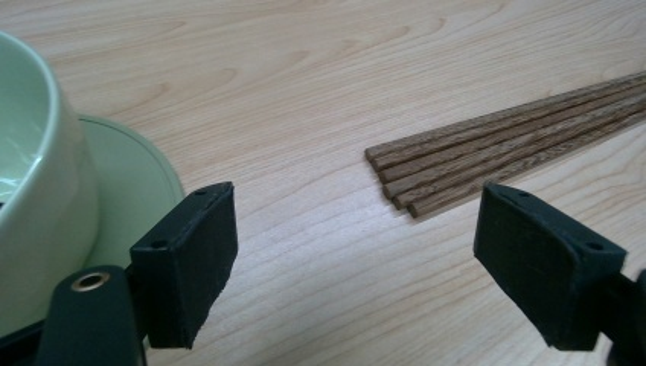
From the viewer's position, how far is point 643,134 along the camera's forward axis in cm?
20.1

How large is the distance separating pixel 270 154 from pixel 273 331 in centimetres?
8.7

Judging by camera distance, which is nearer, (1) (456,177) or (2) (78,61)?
(1) (456,177)

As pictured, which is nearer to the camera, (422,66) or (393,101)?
(393,101)

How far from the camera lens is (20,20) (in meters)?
0.22

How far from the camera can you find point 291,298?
0.14m

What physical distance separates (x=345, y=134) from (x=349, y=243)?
0.07 metres

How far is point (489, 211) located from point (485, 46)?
7.93 inches

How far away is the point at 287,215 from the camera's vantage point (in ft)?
0.51

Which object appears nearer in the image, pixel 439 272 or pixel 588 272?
pixel 588 272

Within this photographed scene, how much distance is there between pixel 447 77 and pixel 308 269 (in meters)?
0.16

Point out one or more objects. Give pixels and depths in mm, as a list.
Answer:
- green bowl (35,189): 79 mm

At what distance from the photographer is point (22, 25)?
219mm

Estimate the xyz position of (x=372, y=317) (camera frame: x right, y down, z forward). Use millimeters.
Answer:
(20, 55, 133)

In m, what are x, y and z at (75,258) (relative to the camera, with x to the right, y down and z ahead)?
(-0.082, 0.025, 0.109)

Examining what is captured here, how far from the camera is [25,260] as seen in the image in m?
0.08

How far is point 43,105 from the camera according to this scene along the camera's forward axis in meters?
0.12

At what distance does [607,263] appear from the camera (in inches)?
2.42
